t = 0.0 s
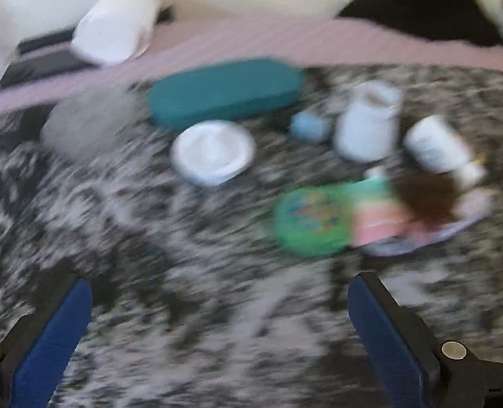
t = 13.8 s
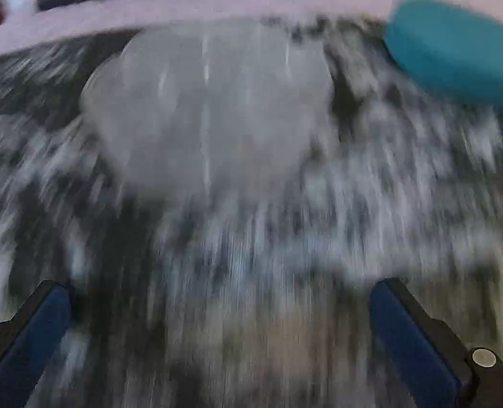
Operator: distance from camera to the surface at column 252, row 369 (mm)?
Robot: Approximately 96 millimetres
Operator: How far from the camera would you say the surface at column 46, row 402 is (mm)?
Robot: Approximately 78 millimetres
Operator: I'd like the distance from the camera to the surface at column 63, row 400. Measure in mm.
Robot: Approximately 80 millimetres
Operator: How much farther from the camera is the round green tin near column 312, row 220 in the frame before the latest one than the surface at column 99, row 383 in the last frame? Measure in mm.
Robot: 156 millimetres
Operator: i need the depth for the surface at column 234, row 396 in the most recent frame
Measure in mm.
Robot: Approximately 90 millimetres
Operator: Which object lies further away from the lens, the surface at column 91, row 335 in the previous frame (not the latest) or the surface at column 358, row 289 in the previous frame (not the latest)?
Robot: The surface at column 91, row 335 in the previous frame (not the latest)
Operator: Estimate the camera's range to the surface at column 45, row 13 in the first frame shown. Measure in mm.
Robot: Approximately 424 millimetres
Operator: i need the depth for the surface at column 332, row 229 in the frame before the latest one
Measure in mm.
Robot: Approximately 237 millimetres
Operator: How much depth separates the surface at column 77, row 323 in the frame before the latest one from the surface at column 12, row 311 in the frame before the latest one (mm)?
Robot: Approximately 103 millimetres
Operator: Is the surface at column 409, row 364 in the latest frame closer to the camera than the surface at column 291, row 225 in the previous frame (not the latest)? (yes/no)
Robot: Yes
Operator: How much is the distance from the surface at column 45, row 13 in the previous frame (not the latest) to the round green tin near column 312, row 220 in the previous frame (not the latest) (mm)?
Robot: Approximately 650 millimetres
